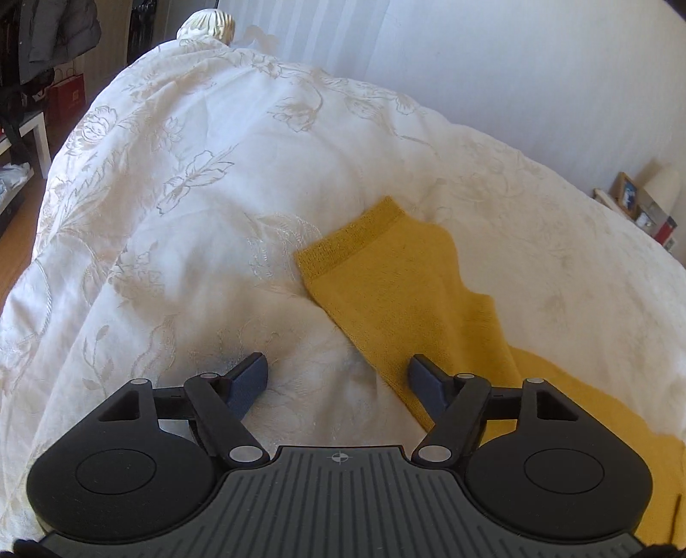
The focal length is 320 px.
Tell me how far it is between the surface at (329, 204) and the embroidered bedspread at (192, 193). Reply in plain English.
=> I get 8.2 centimetres.
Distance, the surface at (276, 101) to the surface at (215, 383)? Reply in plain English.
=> Just about 21.9 centimetres.
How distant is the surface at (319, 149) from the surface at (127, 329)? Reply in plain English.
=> Approximately 16.3 centimetres.
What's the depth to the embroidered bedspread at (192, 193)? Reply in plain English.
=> About 16.7 centimetres from the camera.
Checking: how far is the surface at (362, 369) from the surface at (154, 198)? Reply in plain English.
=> 16.5 centimetres
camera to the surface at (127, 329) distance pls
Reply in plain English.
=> I'd estimate 11.5 centimetres.
